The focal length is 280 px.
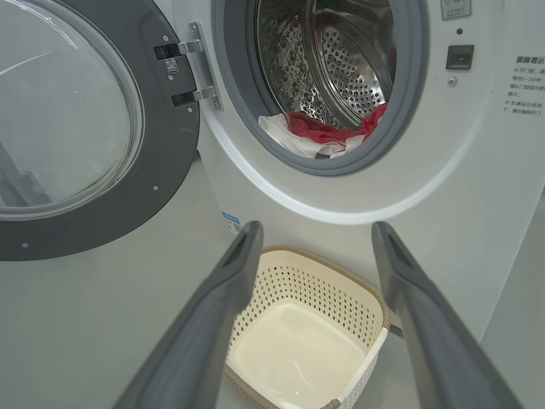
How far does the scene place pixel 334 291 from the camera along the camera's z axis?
461 mm

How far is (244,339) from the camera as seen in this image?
0.50 meters

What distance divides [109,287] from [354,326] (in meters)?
0.60

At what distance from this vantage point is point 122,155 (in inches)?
18.03

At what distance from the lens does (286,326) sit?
20.31 inches

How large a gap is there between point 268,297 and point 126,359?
0.28 meters

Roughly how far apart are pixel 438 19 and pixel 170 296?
2.226 ft

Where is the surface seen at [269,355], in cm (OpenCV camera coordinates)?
(-0.5, 26.2, 47.1)

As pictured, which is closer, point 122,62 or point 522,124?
point 522,124

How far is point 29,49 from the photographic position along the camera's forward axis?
386mm

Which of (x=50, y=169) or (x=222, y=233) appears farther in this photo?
(x=222, y=233)

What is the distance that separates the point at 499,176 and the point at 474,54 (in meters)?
0.12

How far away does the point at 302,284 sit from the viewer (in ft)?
1.70

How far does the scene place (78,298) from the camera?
0.70 meters

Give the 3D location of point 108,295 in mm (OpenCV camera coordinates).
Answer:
(-388, 218, 694)

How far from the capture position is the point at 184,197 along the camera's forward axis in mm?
1099

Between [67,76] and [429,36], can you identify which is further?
[67,76]

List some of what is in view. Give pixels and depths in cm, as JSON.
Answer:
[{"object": "steel dimpled drum", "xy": [340, 69], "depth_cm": 64.1}]
